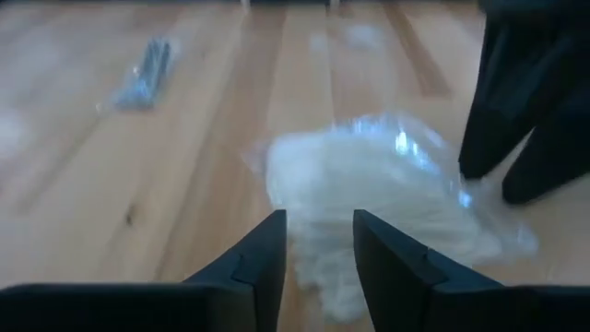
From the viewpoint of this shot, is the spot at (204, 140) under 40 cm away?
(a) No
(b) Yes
b
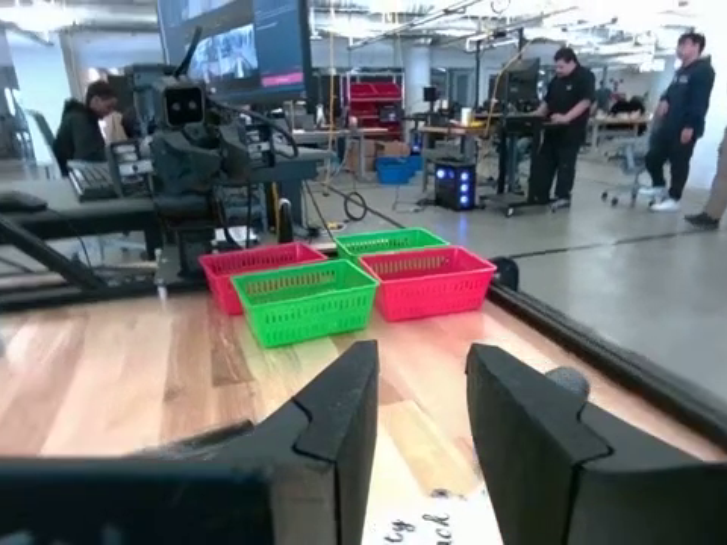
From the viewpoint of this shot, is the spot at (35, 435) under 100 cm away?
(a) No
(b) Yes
b
